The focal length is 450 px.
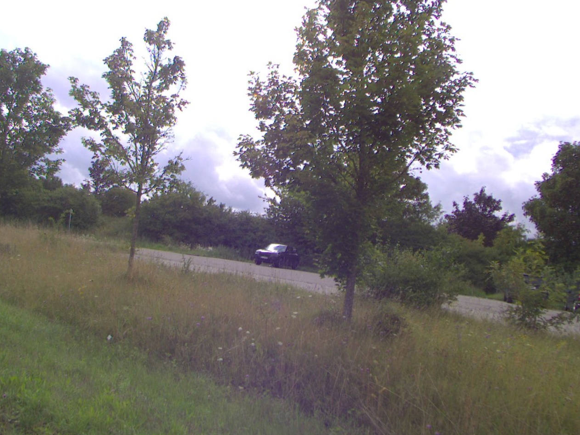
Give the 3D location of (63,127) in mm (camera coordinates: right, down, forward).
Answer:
(-8629, -3304, 16822)

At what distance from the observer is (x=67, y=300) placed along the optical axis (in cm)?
835

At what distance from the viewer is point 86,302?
8195 mm

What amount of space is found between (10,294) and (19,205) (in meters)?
38.1

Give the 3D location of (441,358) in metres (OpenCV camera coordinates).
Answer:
(2.33, 2.10, 7.10)

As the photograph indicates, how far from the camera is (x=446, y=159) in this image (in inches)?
343

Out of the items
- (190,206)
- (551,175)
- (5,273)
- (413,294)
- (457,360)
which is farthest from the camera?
(190,206)

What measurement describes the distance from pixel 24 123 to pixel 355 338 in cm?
1504

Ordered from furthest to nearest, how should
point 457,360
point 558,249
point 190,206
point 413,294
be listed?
point 190,206 > point 558,249 > point 413,294 > point 457,360

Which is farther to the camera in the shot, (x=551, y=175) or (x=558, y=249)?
(x=551, y=175)

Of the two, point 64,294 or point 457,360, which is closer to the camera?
point 457,360

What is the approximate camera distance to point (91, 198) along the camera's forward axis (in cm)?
4208

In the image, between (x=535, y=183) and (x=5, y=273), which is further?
(x=535, y=183)

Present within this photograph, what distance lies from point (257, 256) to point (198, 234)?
1132 cm

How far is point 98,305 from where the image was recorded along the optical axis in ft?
26.0

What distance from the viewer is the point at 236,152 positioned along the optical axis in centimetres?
823

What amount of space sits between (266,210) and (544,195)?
21321 mm

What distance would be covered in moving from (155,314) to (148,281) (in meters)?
3.86

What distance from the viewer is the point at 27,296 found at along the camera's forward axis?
340 inches

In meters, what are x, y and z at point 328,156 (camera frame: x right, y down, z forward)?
(0.73, -1.10, 8.83)

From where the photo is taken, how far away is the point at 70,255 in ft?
51.8

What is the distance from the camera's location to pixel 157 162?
13.0m

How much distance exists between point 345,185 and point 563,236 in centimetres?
2885
